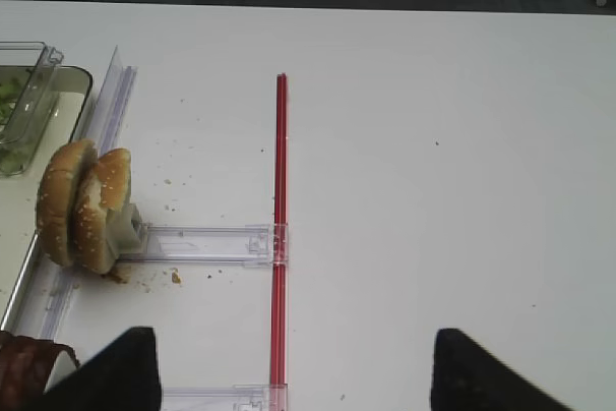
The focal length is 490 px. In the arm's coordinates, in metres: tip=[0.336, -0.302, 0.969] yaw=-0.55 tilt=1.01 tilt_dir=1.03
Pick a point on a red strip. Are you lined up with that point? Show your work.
Red strip: at (279, 292)
Where the gripper would land, going straight down: below the image
Error right in the image ≈ -0.015 m
Error up in the image ≈ 0.143 m
Image right, in the arm's axes = (cos(yaw), sin(yaw)) = (cos(-0.55), sin(-0.55)) = (0.853, -0.523)
Image up, in the arm's axes = (-sin(yaw), cos(yaw)) = (0.523, 0.853)
Move = error right × image right + error up × image up = -0.015 × (0.853, -0.523) + 0.143 × (0.523, 0.853) = (0.062, 0.130) m
Goal = tip + move = (0.336, -0.302) + (0.062, 0.130) = (0.398, -0.172) m
Distance to move = √(0.062² + 0.130²) = 0.144 m
Lined up (within 0.02 m)? 0.144 ≥ 0.02, so no
